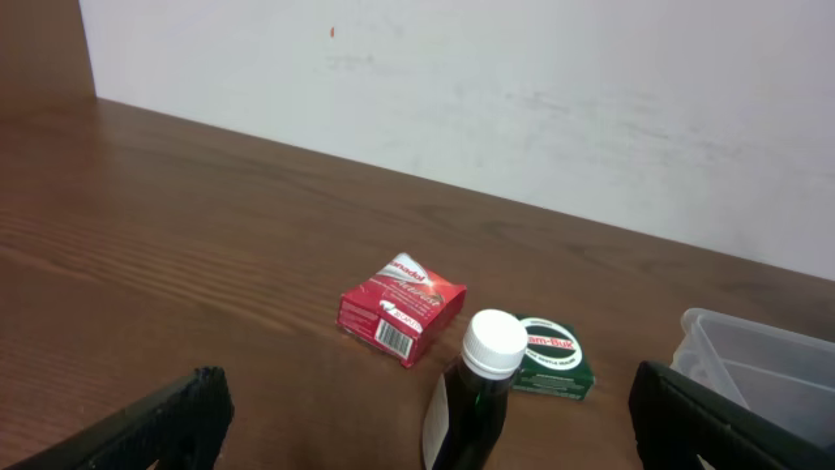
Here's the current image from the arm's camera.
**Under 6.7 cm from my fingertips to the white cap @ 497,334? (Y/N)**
N.

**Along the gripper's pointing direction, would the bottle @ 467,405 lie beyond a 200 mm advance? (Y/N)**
N.

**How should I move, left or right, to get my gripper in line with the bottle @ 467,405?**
Easy: right.

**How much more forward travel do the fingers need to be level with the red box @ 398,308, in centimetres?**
About 19.0 cm along the axis.

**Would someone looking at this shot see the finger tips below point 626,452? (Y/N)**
N.

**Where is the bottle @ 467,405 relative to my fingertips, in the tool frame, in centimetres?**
In the tool frame, the offset from the fingertips to the bottle @ 467,405 is 2.4 cm to the right, 9.9 cm down and 8.4 cm forward.

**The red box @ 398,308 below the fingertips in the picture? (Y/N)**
N.

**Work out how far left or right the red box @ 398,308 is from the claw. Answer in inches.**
0.7 in to the left or so.

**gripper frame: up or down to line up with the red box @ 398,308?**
In the gripper frame, pointing straight at the red box @ 398,308 requires the gripper to move down.

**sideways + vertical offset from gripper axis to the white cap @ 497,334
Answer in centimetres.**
You'd move 3.7 cm to the right and 6.0 cm down.

